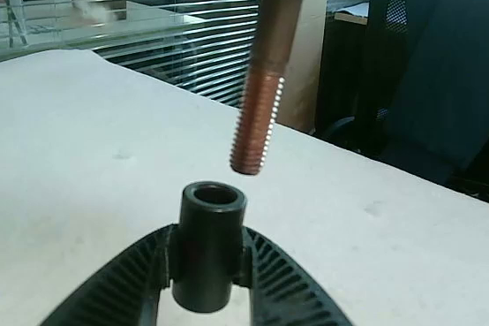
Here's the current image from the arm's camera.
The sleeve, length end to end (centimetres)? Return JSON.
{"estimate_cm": 4.3}

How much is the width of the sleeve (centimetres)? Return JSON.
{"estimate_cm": 2.3}

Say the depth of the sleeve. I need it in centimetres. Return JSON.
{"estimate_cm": 11.8}

